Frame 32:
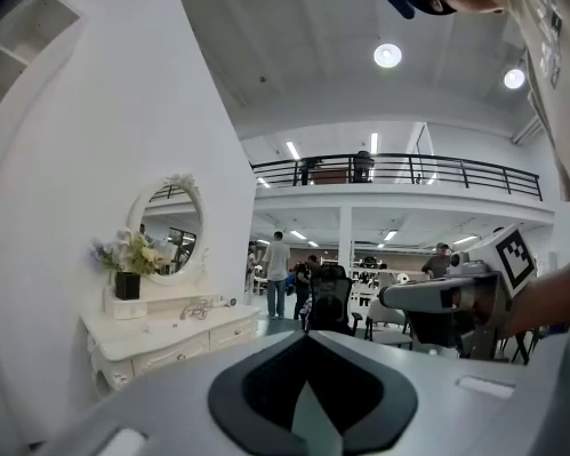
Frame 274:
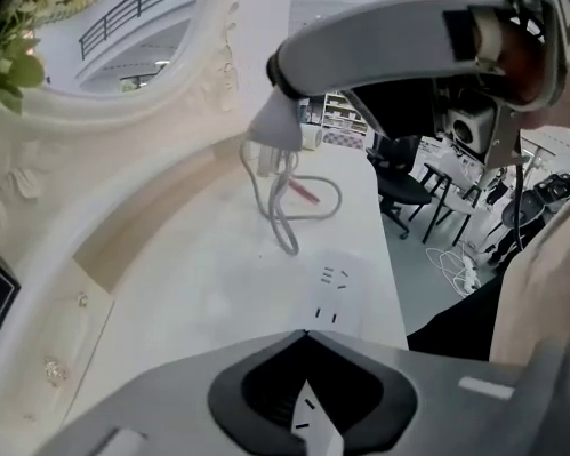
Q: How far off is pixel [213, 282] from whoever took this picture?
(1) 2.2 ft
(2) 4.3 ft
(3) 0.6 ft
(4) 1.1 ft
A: (3) 0.6 ft
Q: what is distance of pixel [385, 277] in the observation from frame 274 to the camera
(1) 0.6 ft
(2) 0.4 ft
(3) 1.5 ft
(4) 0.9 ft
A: (1) 0.6 ft
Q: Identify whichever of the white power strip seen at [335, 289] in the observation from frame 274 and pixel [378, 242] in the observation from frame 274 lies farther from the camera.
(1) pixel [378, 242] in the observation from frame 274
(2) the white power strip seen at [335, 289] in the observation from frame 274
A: (1) pixel [378, 242] in the observation from frame 274
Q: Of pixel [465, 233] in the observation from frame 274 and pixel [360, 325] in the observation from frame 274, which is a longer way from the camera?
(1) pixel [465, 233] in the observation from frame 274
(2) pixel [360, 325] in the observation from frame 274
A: (1) pixel [465, 233] in the observation from frame 274
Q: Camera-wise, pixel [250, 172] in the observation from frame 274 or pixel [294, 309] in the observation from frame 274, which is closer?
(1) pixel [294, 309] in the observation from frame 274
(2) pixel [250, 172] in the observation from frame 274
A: (1) pixel [294, 309] in the observation from frame 274
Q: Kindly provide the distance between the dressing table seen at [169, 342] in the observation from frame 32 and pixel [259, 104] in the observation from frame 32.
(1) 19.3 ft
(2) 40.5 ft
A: (1) 19.3 ft
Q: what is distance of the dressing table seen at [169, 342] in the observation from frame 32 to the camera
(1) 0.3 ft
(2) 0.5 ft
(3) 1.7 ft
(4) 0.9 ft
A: (3) 1.7 ft
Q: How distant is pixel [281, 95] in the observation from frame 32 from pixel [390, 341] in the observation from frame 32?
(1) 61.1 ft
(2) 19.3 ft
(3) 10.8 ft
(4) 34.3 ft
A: (2) 19.3 ft
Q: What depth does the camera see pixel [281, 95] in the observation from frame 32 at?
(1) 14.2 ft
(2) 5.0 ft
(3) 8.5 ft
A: (1) 14.2 ft
